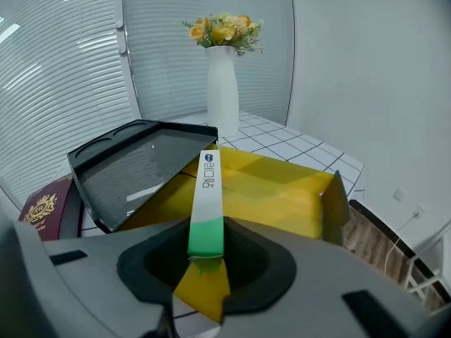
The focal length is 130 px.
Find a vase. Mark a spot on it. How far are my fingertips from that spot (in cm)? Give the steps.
Where the fingertips would meet: pixel (199, 214), depth ~ 10.7 cm
Vase: pixel (223, 91), depth ~ 30.9 cm
Ahead = object depth - fingertip depth = 30.9 - 10.7 = 20.2 cm
Right of the fingertips ~ 4.8 cm
Down from the fingertips ~ -21.7 cm
Distance = sqrt(ahead**2 + right**2 + down**2) = sqrt(20.2**2 + 4.8**2 + (-21.7)**2) = 30.0 cm
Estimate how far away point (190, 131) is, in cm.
25.0
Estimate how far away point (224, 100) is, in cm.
32.0
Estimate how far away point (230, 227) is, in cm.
8.1
